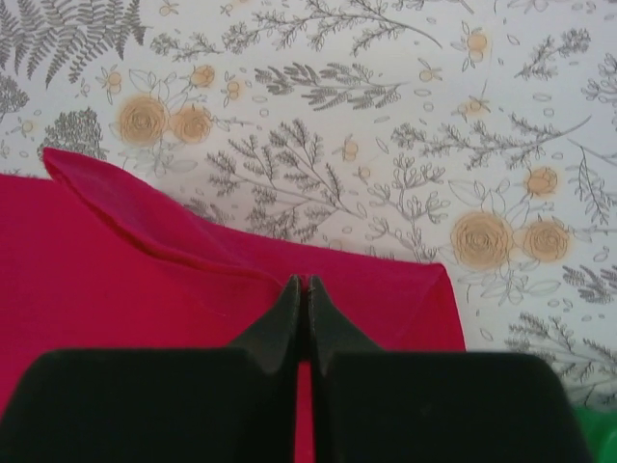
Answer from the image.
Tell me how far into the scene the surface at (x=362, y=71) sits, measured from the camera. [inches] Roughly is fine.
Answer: About 11 in.
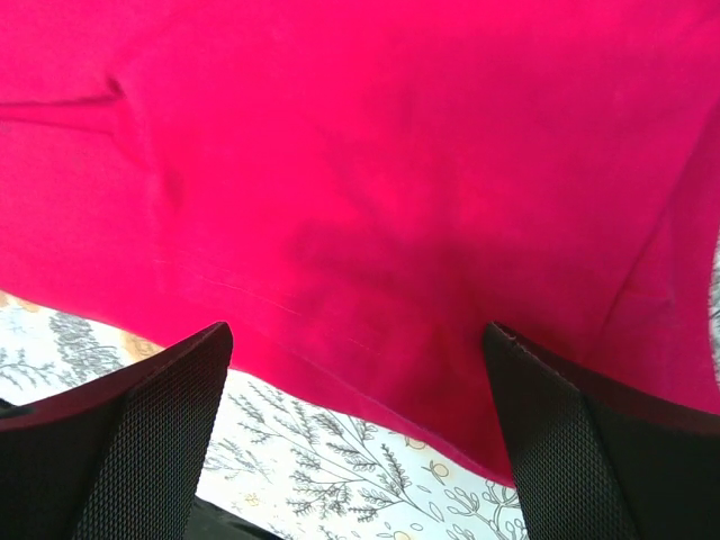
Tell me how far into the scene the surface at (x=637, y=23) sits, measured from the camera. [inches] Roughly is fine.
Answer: About 4 in.
